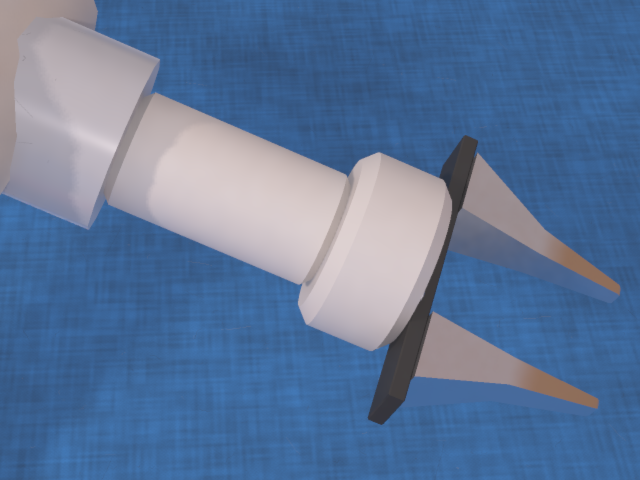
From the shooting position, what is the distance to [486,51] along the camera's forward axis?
1136 millimetres

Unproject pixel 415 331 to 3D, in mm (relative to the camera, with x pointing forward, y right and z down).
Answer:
(459, 32, 31)

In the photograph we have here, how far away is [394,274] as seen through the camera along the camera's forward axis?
451 mm

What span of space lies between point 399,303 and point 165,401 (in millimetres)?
429

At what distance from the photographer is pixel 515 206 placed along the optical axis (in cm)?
49.9

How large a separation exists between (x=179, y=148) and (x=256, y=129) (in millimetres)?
600

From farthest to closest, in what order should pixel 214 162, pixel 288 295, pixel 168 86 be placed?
pixel 168 86 > pixel 288 295 > pixel 214 162

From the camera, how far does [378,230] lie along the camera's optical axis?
17.74 inches

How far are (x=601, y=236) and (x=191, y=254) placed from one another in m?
0.295

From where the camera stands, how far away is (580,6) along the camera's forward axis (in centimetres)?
118.9

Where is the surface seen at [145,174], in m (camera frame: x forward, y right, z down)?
(0.455, -0.059, -0.022)

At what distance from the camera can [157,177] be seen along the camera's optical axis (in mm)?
455

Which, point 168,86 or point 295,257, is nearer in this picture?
point 295,257

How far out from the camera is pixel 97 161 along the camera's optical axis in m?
0.443

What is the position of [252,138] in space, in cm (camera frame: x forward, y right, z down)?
(47.0, -2.3, -3.5)

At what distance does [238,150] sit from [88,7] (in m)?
0.080

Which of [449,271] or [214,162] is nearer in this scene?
[214,162]

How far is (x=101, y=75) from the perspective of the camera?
446mm

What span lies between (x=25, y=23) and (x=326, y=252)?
126mm

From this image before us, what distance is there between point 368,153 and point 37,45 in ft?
1.989

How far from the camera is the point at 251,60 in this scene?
1116mm

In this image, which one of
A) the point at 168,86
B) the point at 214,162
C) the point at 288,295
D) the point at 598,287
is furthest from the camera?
the point at 168,86

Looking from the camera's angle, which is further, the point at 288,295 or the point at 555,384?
the point at 288,295
